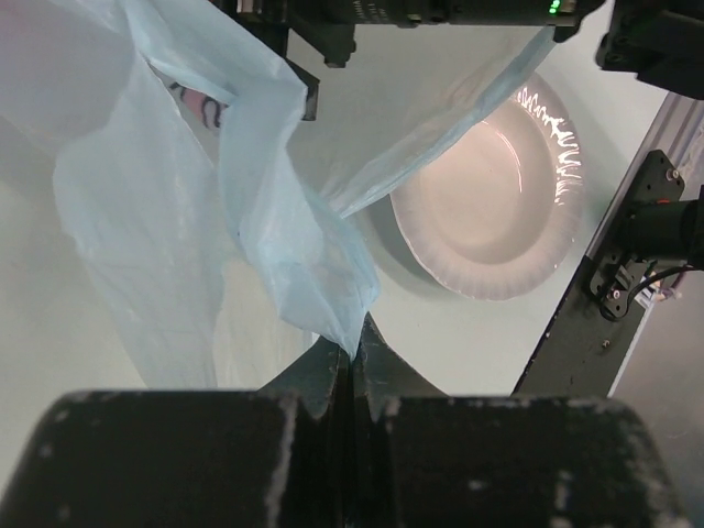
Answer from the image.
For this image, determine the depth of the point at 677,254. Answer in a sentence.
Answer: The picture puts the point at 677,254 at a depth of 435 millimetres.
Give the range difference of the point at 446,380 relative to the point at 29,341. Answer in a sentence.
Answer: The camera's distance to the point at 446,380 is greater than its distance to the point at 29,341 by 130 millimetres.
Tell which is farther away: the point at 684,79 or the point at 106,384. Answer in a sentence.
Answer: Of the two, the point at 684,79 and the point at 106,384, the farther is the point at 106,384.
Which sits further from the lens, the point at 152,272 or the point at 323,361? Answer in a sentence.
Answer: Of the pair the point at 323,361 and the point at 152,272, the one farther out is the point at 152,272.
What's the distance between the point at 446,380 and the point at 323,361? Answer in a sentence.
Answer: Measured in 3D, the distance from the point at 446,380 to the point at 323,361 is 321 millimetres.
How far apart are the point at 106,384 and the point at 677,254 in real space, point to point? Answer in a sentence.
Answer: The point at 106,384 and the point at 677,254 are 526 millimetres apart.
